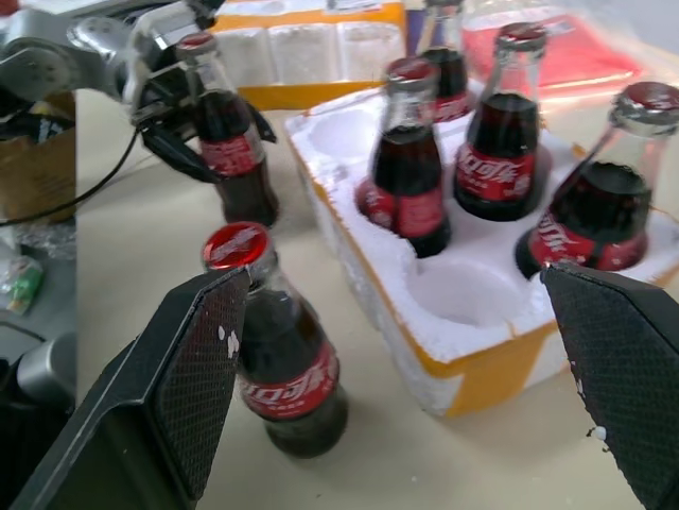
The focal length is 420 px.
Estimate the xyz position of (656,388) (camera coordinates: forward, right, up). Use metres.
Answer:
(0.065, 0.051, -0.021)

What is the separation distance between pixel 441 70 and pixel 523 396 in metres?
0.253

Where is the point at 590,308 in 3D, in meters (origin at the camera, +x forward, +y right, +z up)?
(0.083, 0.051, -0.011)

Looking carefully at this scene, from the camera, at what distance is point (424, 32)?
33.1 cm

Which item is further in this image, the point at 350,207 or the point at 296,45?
the point at 296,45

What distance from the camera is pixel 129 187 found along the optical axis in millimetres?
489

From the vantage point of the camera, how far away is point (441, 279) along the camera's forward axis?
0.254 m

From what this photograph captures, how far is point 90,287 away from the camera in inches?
15.56

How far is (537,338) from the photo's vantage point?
220 millimetres

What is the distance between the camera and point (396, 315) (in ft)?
0.737

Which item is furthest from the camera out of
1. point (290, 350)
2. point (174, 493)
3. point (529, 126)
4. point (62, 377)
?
point (62, 377)

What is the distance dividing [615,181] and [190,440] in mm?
223

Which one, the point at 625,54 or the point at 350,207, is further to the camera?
the point at 625,54

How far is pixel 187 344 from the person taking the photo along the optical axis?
66 millimetres

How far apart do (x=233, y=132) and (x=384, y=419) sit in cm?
24.1

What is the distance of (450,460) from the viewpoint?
0.834ft

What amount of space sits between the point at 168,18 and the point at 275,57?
0.601 ft

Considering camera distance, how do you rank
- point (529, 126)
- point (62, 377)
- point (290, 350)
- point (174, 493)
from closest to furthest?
point (174, 493)
point (290, 350)
point (529, 126)
point (62, 377)

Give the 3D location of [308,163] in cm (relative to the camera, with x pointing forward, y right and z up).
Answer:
(31.6, -2.0, 6.9)

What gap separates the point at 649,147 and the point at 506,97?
8.8 cm

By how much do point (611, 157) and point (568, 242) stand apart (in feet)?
0.161

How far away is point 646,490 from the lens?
67mm

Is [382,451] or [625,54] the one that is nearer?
[382,451]
